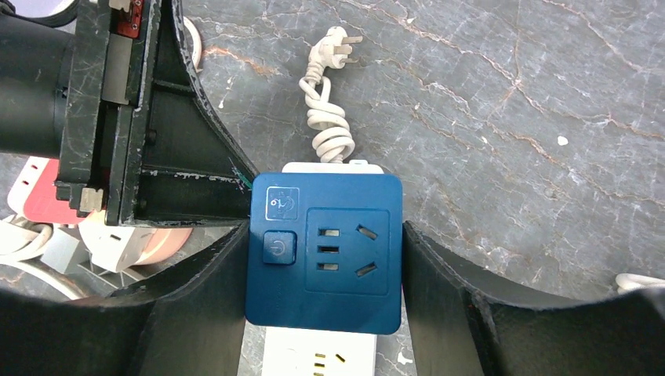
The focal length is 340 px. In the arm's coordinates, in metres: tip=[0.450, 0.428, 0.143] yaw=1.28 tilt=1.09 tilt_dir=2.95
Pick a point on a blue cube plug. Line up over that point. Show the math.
Blue cube plug: pixel (325, 251)
Spot straight below the gripper: (327, 227)
Offset right in the image ≈ 0.003 m
Offset up in the image ≈ -0.011 m
Image right, in the arm's axes = (cos(yaw), sin(yaw)) = (cos(1.28), sin(1.28)) = (0.287, 0.958)
Image up, in the arm's axes = (-sin(yaw), cos(yaw)) = (-0.958, 0.287)
Move = offset right × image right + offset up × image up = 0.003 × (0.287, 0.958) + (-0.011) × (-0.958, 0.287) = (0.011, 0.000) m
Goal = tip + move = (0.450, 0.428) + (0.011, 0.000) = (0.461, 0.428) m
Distance to move = √(0.011² + 0.000²) = 0.011 m
Lined up before moving (within 0.02 m)? 0.011 < 0.02, so yes
